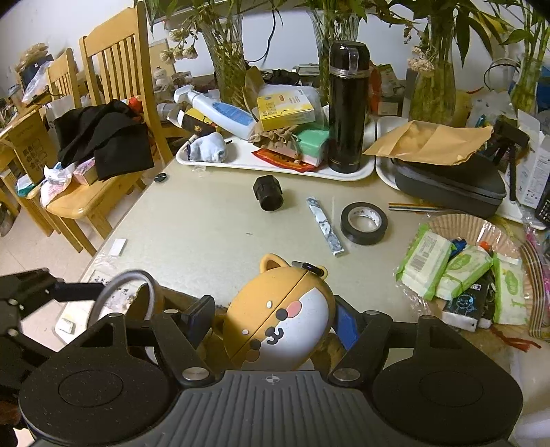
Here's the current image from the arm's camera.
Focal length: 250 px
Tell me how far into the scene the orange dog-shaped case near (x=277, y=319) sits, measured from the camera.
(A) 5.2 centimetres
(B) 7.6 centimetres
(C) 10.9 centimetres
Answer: C
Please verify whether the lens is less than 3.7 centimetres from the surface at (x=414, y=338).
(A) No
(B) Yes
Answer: A
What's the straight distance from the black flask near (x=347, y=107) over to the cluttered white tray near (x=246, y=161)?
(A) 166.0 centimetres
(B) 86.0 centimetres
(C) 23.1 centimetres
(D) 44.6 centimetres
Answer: C
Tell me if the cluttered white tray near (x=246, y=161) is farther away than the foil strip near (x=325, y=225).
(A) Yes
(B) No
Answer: A
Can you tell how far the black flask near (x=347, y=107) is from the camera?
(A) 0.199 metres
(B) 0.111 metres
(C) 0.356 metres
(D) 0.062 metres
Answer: C
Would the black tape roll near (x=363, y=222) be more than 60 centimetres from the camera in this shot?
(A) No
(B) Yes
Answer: A
